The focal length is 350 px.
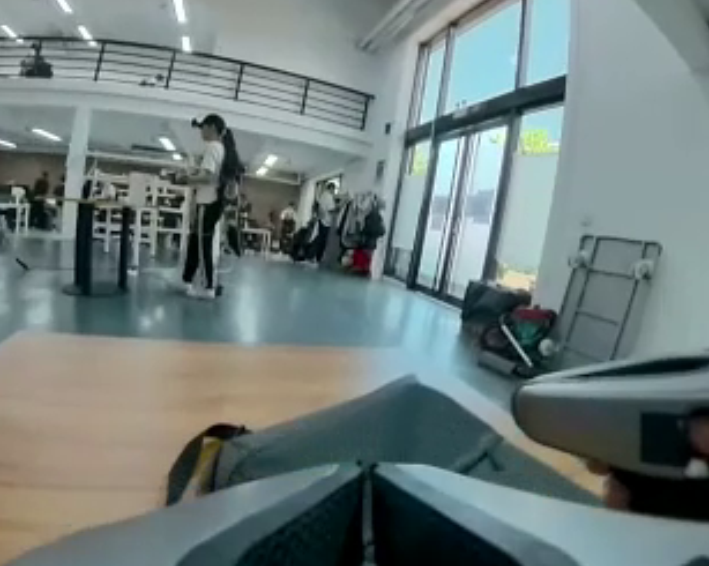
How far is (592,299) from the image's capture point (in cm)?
235.5

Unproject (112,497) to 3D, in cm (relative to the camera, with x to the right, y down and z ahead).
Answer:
(-26.7, 23.3, 30.0)

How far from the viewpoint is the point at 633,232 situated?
7.132ft

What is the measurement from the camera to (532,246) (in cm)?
348.4

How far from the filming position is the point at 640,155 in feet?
6.98

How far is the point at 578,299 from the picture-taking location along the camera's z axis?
245.8cm

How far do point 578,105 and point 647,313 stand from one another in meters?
1.94

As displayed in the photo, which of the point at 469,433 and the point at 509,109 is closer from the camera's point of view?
the point at 469,433

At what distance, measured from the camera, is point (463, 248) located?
14.756ft

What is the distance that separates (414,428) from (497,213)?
399.8 cm

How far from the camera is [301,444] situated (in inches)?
14.18

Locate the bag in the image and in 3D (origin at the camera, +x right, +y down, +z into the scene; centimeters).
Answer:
(402, 416), at (6.1, 17.1, 42.2)

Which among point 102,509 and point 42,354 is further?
point 42,354

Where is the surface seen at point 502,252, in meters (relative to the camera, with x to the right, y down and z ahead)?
(1.722, -0.356, 3.860)

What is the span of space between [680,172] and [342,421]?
2.89m

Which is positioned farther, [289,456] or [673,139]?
[673,139]

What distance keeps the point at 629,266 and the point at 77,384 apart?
2.97 metres

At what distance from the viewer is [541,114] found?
344.5 cm
